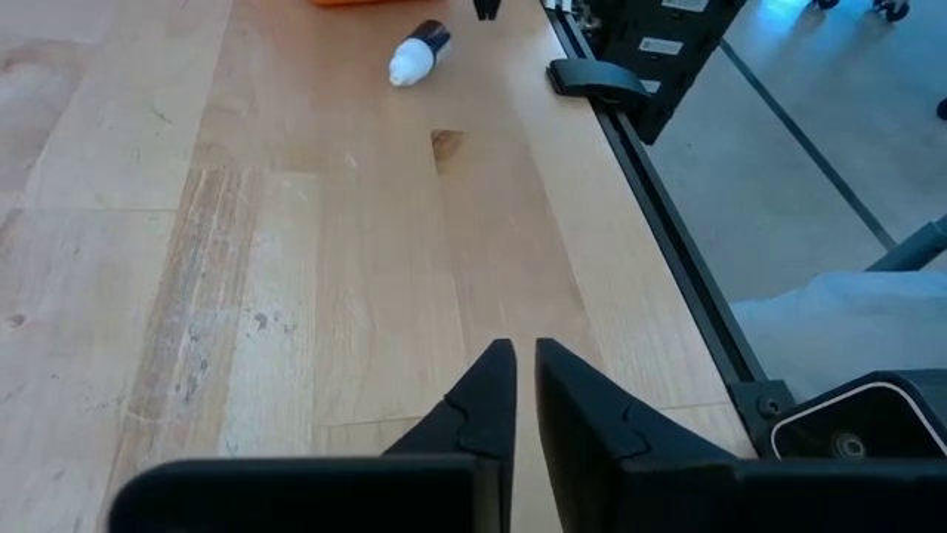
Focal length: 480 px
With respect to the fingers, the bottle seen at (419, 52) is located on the left.
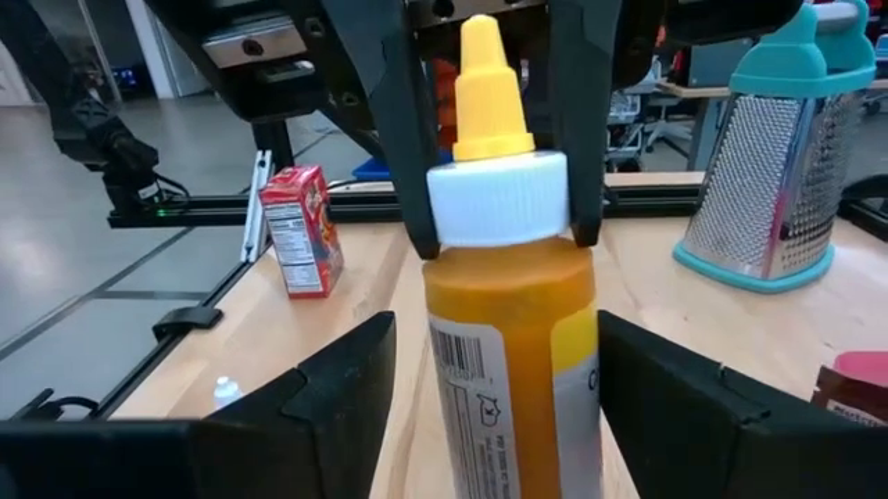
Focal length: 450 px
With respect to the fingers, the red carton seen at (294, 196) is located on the left.
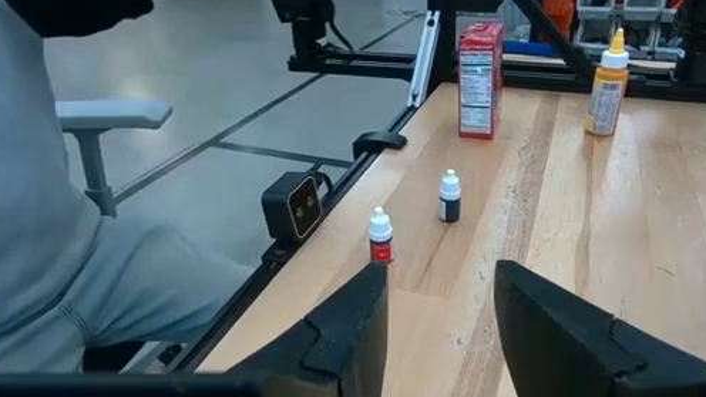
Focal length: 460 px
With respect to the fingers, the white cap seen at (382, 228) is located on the left.
